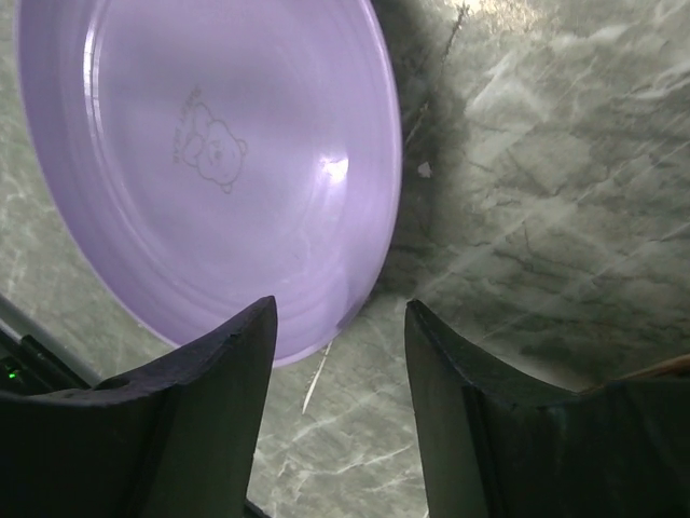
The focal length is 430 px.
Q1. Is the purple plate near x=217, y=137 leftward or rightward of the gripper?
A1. Left

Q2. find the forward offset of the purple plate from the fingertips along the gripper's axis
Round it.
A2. ~8cm

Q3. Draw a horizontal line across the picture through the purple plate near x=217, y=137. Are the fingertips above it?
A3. No

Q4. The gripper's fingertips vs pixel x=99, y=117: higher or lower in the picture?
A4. Lower

